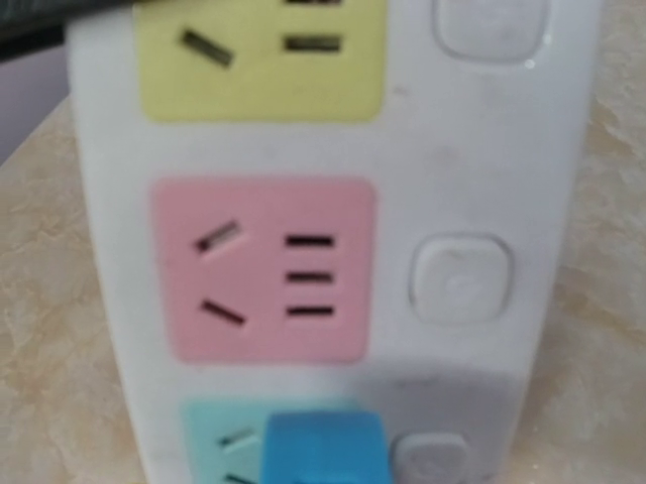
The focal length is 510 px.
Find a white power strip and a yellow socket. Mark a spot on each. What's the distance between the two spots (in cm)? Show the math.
White power strip: at (485, 131), depth: about 7.1 cm
Yellow socket: at (262, 61), depth: about 6.6 cm
Difference in the image plane: about 3.2 cm
Depth difference = 7.1 - 6.6 = 0.5 cm
Total distance = sqrt(difference in the image plane^2 + depth difference^2) = sqrt(3.2^2 + 0.5^2) = 3.2 cm
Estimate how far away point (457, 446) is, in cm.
9.5
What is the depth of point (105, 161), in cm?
7.2
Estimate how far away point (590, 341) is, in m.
0.240
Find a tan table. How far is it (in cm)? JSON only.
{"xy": [40, 332], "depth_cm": 34.4}
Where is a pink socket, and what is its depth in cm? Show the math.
Location: (263, 271)
Edge pixels: (159, 270), (370, 270)
Apparent span = 370 - 159 = 211 px
Real span: about 3.3 cm
Depth = focal length * real span / apparent span = 510 * 3.3 / 211 = 8.0 cm
